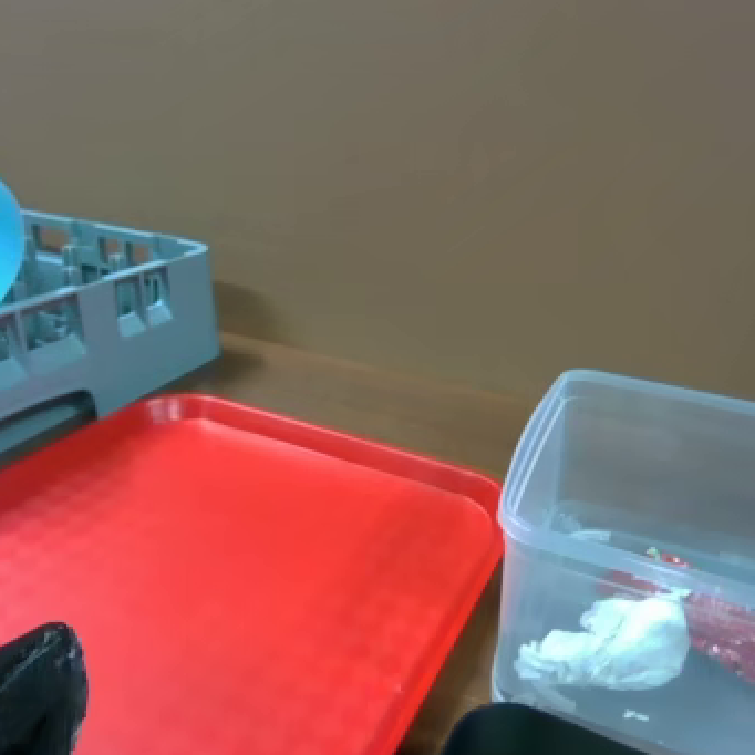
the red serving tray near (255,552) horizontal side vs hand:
Left
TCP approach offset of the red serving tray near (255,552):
257 millimeters
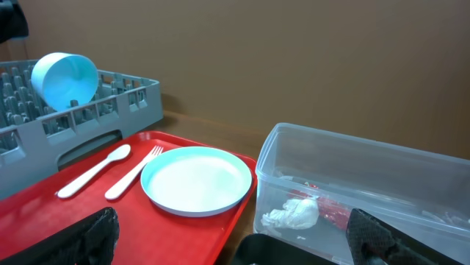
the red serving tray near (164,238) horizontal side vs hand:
Left
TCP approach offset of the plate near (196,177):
276 millimeters
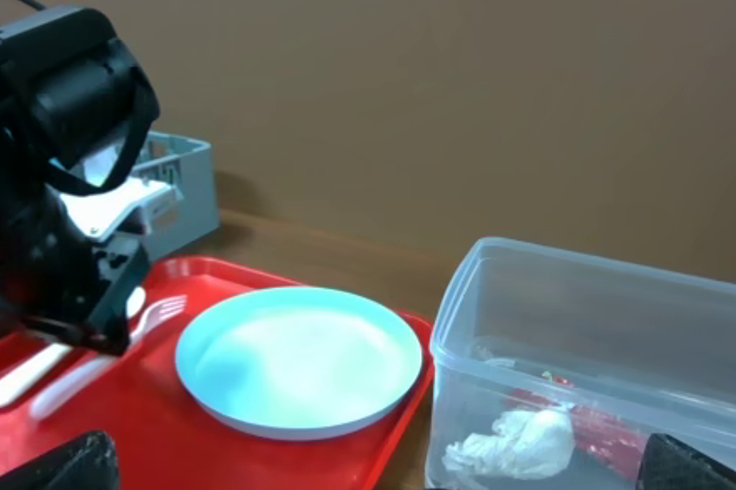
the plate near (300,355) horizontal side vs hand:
Left
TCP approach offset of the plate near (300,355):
286 millimeters
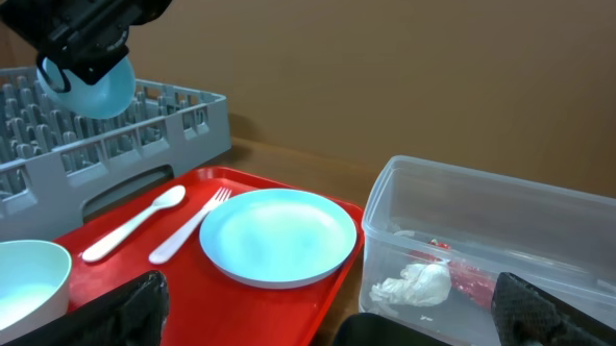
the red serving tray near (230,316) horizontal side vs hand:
Left
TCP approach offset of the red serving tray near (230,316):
150 millimeters
